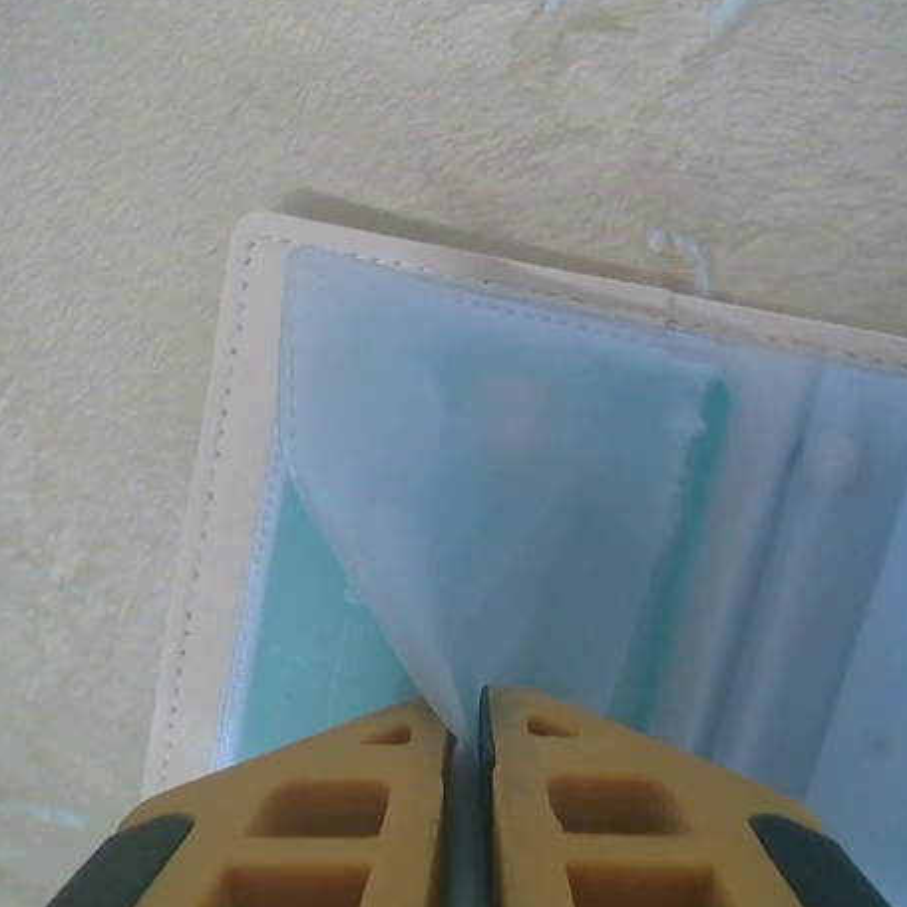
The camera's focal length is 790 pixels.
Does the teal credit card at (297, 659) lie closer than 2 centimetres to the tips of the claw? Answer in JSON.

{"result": false}

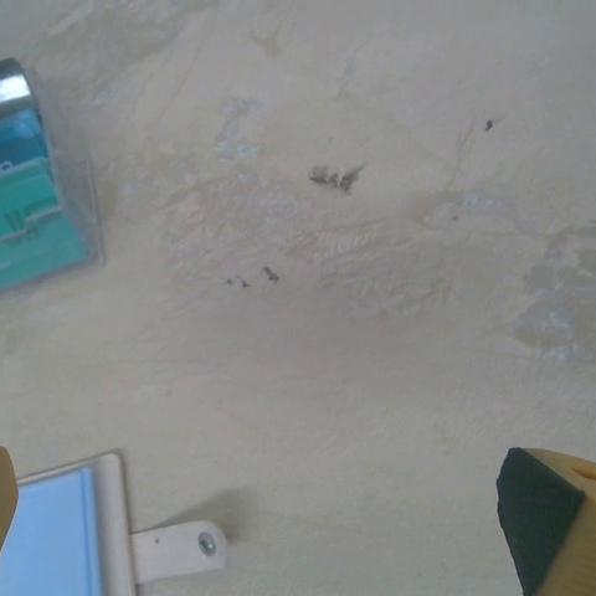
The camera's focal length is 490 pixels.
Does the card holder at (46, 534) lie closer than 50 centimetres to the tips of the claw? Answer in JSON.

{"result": true}

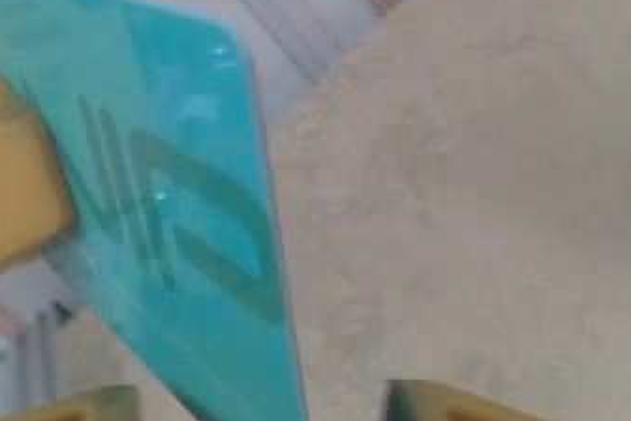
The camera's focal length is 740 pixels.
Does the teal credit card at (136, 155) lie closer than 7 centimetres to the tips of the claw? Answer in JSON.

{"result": true}

